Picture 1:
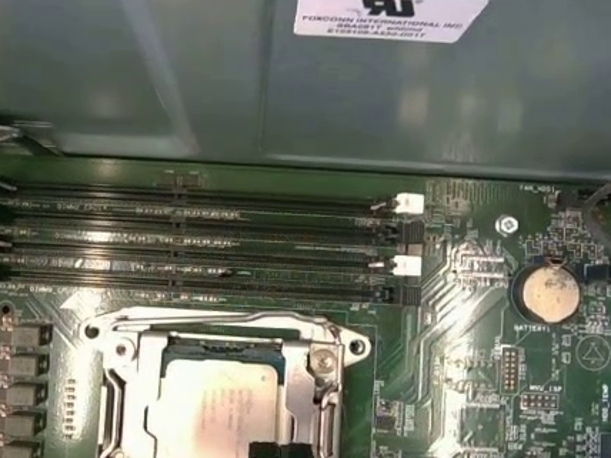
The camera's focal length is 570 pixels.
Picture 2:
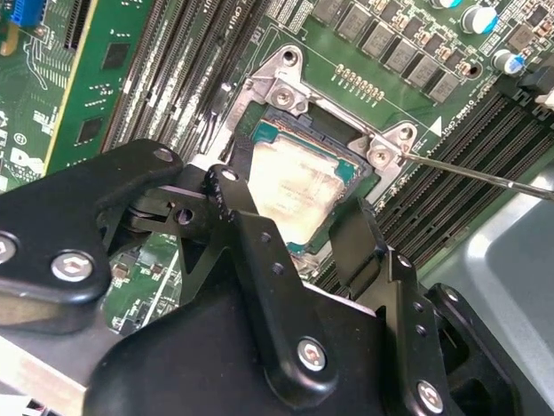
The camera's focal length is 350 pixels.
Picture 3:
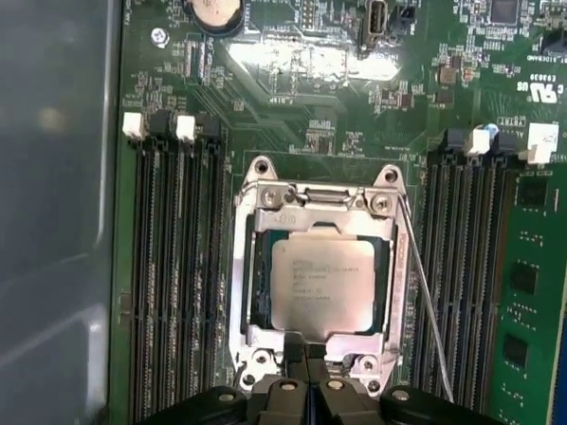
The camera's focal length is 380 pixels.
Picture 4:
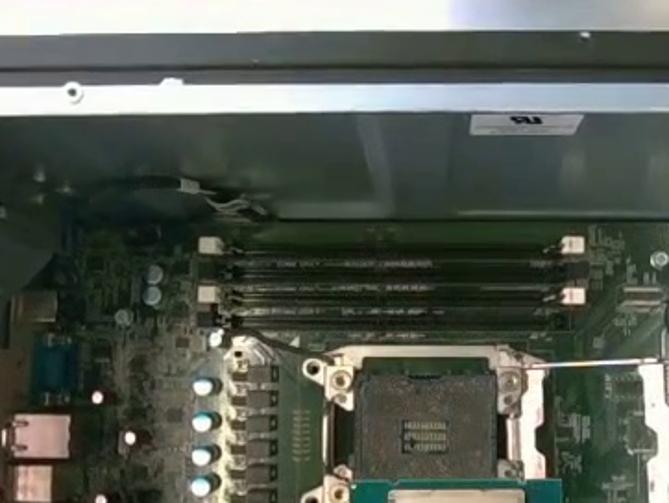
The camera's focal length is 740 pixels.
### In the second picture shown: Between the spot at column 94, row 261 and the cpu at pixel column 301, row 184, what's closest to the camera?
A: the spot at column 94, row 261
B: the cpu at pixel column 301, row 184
A

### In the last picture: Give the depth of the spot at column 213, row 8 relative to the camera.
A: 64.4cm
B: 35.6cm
B

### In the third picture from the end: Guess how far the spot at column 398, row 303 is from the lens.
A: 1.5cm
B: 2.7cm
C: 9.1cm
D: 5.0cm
C

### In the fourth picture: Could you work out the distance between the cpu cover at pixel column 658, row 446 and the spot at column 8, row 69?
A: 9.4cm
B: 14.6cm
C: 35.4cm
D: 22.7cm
D

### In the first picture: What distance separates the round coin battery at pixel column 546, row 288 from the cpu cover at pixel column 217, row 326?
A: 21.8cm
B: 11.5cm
B

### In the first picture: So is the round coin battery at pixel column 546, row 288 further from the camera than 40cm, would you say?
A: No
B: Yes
A

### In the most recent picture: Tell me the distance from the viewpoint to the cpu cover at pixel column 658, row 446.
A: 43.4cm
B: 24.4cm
B

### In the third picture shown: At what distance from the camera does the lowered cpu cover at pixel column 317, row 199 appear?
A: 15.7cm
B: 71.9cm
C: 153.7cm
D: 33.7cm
A

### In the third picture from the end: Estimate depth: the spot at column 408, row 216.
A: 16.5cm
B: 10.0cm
A

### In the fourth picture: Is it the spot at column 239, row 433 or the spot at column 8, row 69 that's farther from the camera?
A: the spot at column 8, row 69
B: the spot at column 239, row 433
B

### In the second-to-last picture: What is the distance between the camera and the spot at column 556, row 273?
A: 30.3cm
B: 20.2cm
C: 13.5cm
C

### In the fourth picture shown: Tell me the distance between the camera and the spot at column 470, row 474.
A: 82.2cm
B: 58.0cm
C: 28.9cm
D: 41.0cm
C

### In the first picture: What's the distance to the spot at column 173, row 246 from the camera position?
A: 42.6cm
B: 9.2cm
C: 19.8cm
C

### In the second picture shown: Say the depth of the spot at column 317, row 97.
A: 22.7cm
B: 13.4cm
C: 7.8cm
B

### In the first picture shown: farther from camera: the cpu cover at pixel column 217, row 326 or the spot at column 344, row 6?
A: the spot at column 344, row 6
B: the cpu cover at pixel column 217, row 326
B

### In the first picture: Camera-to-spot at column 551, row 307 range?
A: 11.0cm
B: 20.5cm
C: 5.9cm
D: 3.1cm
B

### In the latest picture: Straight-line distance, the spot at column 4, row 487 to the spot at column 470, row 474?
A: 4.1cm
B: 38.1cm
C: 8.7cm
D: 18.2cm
D

